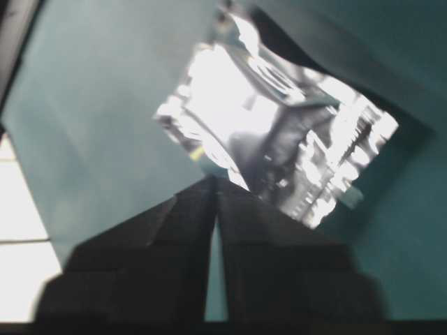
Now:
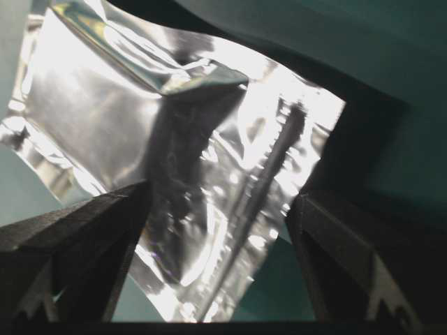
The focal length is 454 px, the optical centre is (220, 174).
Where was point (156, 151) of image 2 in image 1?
[270, 137]
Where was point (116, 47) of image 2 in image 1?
[258, 71]
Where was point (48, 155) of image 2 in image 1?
[189, 132]
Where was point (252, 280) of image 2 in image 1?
[318, 222]
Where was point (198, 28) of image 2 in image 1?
[314, 68]
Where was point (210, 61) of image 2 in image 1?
[318, 89]
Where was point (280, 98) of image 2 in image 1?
[360, 117]
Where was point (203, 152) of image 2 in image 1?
[302, 142]
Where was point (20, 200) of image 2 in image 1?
[158, 160]
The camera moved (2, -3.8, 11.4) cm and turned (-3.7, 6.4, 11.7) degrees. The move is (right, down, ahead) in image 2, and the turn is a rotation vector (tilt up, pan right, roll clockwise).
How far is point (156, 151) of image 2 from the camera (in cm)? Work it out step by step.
Match in image 1: (270, 137)
Lens distortion: small
With the camera's turn undone = (270, 137) rotated by (3.7, -6.4, -11.7) degrees = (208, 103)
Shift in x = 208 - 156 = 52 px
Pixels from centre = 208 - 220 = -12 px
Depth = (focal length * move right - pixels from centre * move ahead) / shift = (454 * 2 - (-12) * 11.4) / 52 = (908 - (-136.8)) / 52 = 1044.8 / 52 = 20.1 cm
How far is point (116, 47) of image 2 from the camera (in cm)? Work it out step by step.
Match in image 1: (258, 71)
Lens distortion: small
With the camera's turn undone = (258, 71) rotated by (3.7, -6.4, -11.7) degrees = (183, 39)
Shift in x = 183 - 116 = 67 px
Pixels from centre = 183 - 220 = -37 px
Depth = (focal length * move right - pixels from centre * move ahead) / shift = (454 * 2 - (-37) * 11.4) / 67 = (908 - (-421.8)) / 67 = 1329.8 / 67 = 19.8 cm
